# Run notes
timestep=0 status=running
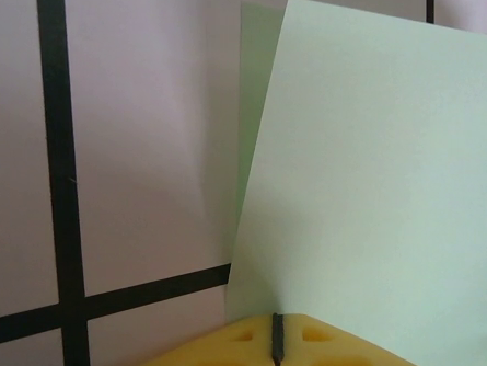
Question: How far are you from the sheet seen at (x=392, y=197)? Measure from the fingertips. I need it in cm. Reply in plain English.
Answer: roughly 3.9 cm

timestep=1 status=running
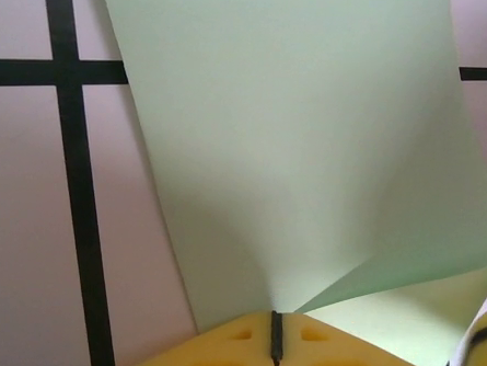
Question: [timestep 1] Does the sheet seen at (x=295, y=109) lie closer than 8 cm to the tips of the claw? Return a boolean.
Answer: True

